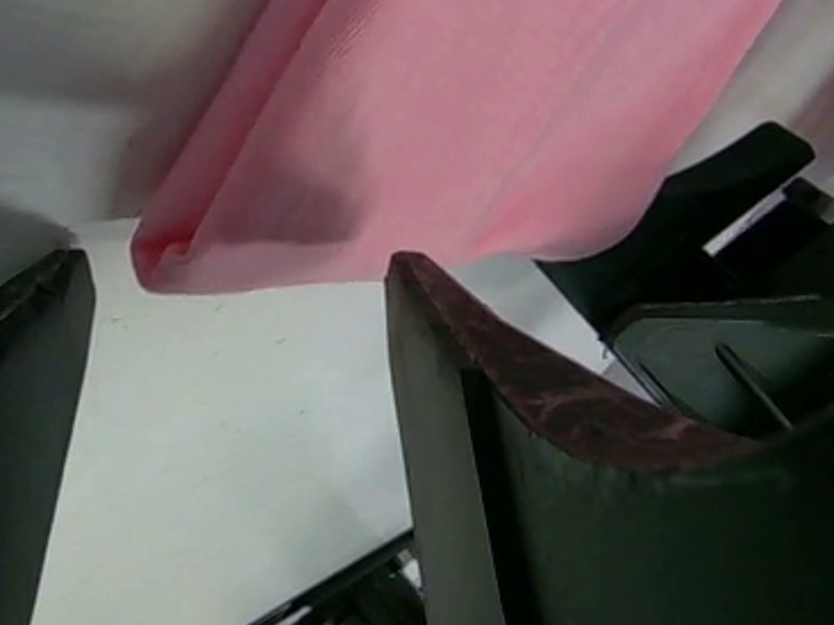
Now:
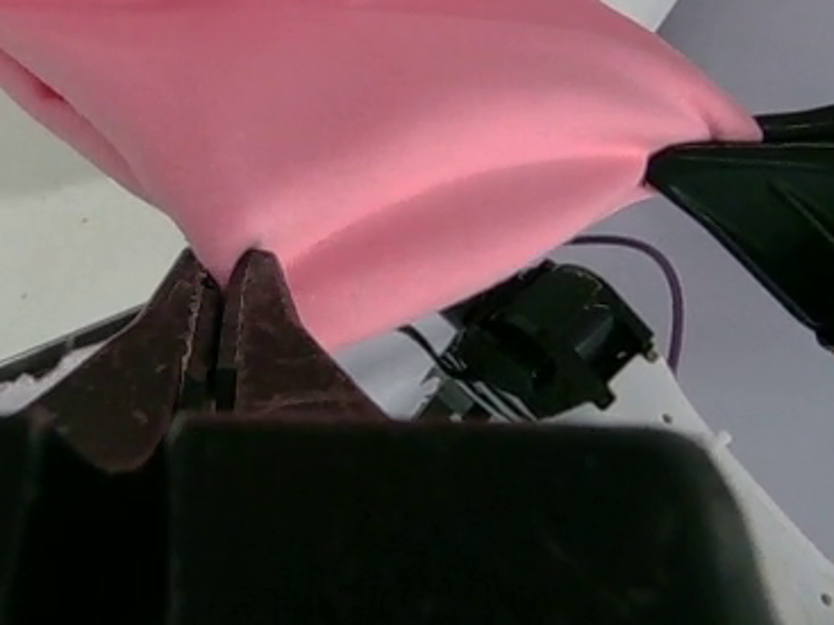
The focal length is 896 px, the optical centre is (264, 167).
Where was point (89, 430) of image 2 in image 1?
on the gripper
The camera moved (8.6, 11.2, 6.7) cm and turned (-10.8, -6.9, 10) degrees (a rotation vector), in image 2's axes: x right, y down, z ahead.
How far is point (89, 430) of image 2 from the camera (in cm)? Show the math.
Same point in image 1: it moves with the camera, so can't triangulate
Depth ≈ 7.5 cm
